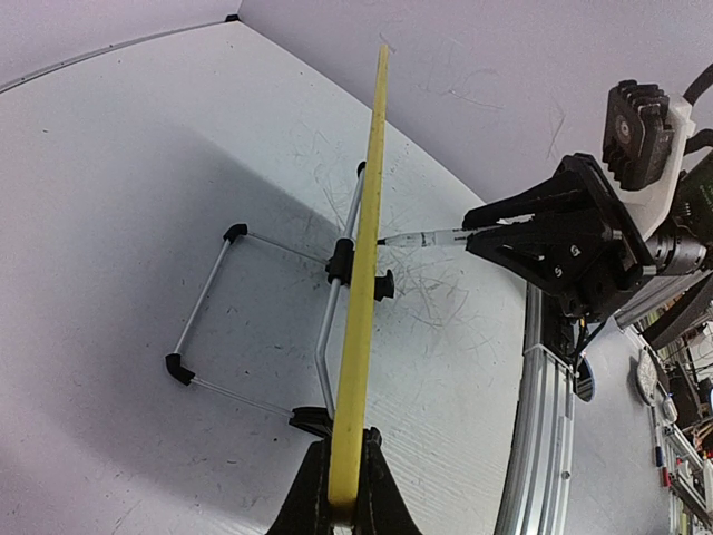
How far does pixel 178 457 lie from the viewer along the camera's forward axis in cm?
21.7

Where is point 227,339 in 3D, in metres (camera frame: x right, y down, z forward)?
(-0.094, 0.062, 0.286)

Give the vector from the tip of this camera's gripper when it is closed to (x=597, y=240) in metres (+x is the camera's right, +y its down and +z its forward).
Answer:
(0.139, -0.063, 0.086)

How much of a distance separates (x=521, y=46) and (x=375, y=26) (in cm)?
25.3

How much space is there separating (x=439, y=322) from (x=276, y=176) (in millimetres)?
248

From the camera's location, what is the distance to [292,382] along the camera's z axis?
11.54 inches

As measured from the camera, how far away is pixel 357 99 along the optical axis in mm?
640

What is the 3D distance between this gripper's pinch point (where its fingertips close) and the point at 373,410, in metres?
0.23

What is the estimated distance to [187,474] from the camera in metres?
0.21

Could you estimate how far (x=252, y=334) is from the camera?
0.983 ft

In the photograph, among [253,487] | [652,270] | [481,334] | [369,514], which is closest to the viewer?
[369,514]

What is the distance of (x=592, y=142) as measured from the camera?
21.48 inches

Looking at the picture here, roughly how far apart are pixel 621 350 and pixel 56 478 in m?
0.92

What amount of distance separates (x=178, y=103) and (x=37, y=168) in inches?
7.83

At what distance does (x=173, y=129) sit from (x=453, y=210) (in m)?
0.42

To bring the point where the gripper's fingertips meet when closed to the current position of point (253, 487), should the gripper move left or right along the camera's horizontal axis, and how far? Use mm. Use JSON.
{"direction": "left", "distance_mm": 66}

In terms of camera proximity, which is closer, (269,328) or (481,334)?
(269,328)

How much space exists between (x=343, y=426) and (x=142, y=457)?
0.696 ft

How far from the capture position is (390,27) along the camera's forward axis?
0.57 metres

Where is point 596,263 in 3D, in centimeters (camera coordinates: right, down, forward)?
(15.2, 0.2, 19.7)

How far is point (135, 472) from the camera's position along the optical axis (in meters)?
0.20

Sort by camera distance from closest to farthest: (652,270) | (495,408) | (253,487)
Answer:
(652,270) < (253,487) < (495,408)

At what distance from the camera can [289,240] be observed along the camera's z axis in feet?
1.24

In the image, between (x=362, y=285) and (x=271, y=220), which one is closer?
(x=362, y=285)

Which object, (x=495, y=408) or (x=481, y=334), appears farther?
(x=481, y=334)

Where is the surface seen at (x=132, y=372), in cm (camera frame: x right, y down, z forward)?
(-15.2, 7.9, 23.2)

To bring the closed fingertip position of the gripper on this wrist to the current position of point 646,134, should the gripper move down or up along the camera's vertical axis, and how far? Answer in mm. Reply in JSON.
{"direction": "up", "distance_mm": 110}
